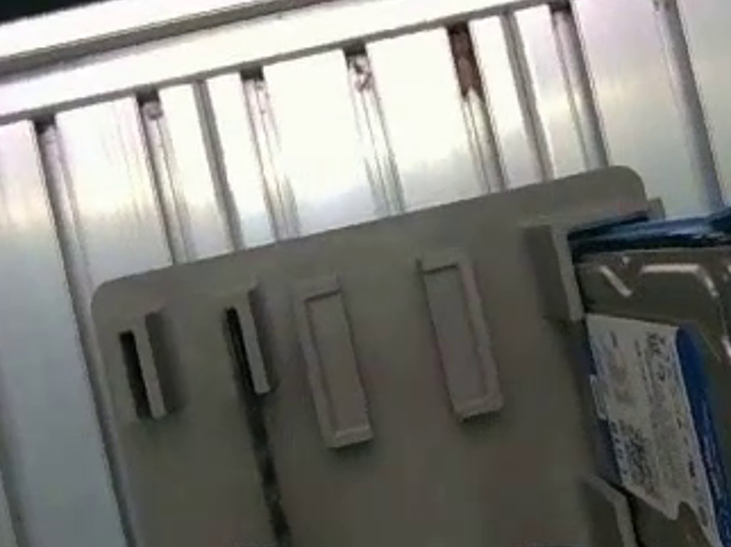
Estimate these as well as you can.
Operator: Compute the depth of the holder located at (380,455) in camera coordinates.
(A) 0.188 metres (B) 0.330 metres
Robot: (B) 0.330 metres
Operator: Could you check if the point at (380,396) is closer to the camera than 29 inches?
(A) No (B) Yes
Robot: (B) Yes
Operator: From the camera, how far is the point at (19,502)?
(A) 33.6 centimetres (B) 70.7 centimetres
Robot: (A) 33.6 centimetres
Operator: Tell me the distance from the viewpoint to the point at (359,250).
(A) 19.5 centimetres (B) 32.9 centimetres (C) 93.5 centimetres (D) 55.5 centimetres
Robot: (B) 32.9 centimetres
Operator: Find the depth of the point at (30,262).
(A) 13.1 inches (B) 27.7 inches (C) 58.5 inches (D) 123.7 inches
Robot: (A) 13.1 inches
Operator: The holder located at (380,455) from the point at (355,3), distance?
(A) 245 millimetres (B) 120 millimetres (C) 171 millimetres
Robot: (C) 171 millimetres
